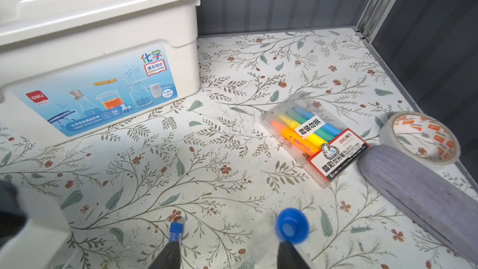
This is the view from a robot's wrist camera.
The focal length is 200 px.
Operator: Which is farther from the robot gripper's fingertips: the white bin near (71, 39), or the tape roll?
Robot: tape roll
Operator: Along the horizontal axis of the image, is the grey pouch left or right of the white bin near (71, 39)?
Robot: right
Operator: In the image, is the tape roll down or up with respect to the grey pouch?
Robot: up
